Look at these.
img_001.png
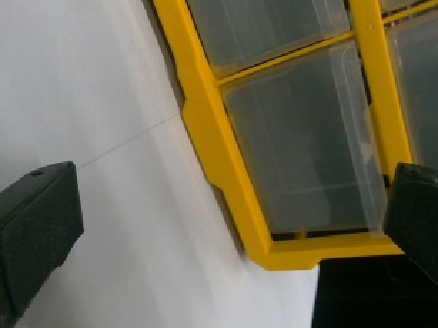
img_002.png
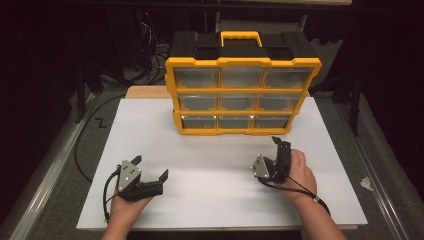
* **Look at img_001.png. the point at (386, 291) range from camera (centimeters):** 104.9
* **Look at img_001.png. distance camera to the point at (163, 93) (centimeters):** 18.8
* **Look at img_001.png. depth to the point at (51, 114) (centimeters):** 11.9
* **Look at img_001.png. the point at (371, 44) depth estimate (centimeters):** 15.4
